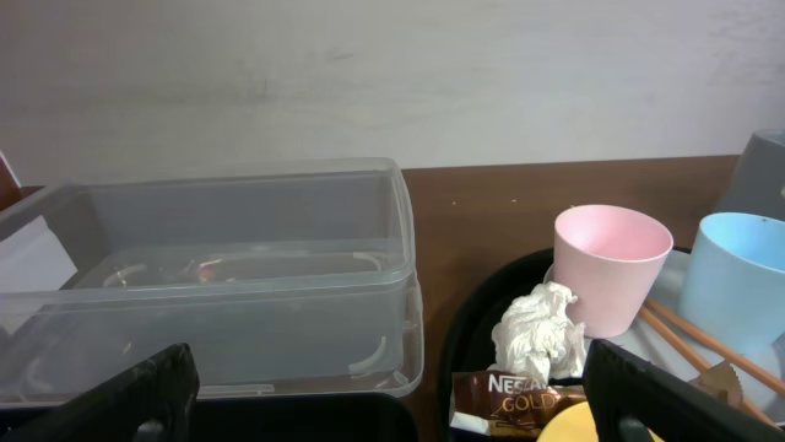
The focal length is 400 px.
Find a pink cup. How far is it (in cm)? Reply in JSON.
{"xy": [615, 243], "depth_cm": 31.7}
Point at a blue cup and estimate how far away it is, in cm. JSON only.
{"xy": [731, 301], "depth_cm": 27.5}
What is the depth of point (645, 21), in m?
0.539
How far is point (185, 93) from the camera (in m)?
0.560
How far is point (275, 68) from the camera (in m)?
0.547
